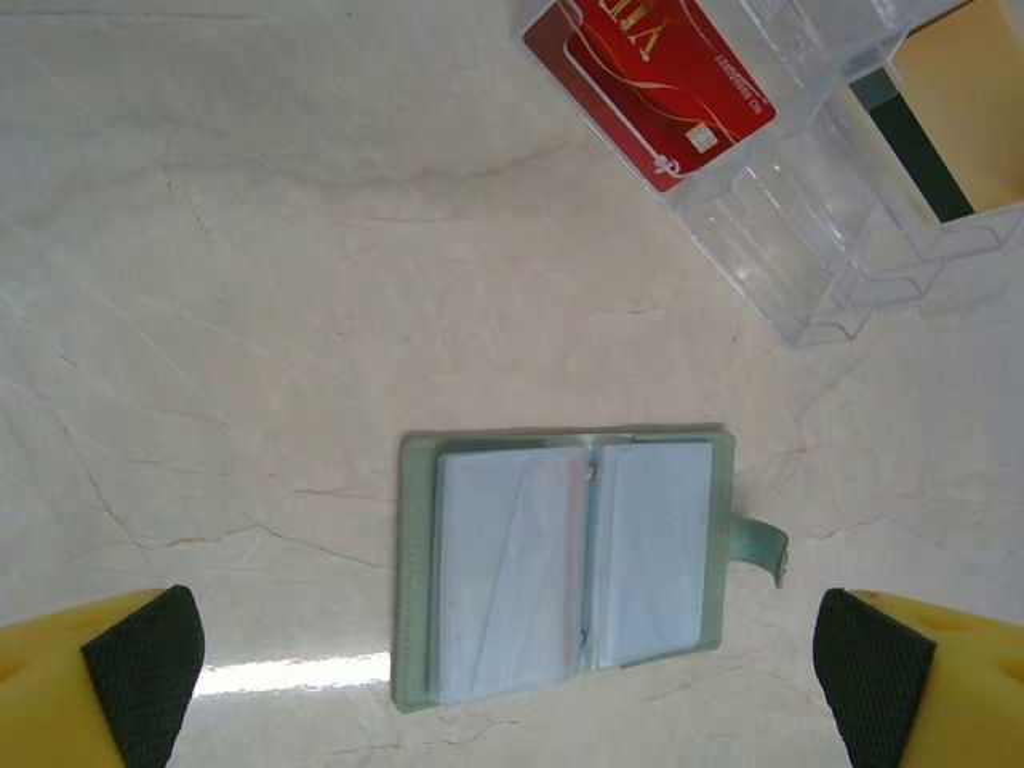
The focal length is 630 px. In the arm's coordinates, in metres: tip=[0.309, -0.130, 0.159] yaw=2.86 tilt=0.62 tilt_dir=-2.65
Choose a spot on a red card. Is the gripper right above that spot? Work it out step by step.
Red card: pixel (664, 82)
Where the gripper would land: (320, 474)
Error right in the image ≈ 0.120 m
Error up in the image ≈ 0.143 m
Image right, in the arm's axes = (cos(yaw), sin(yaw)) = (cos(2.86), sin(2.86)) = (-0.961, 0.278)
Image up, in the arm's axes = (-sin(yaw), cos(yaw)) = (-0.278, -0.961)
Move = error right * image right + error up * image up = 0.120 * (-0.961, 0.278) + 0.143 * (-0.278, -0.961) = (-0.155, -0.104) m
New position = tip + move = (0.309, -0.130) + (-0.155, -0.104) = (0.154, -0.234) m
Length of the move = sqrt((-0.155)^2 + (-0.104)^2) = 0.187 m
Lined up (within 0.02 m)? 0.187 >= 0.02, so no
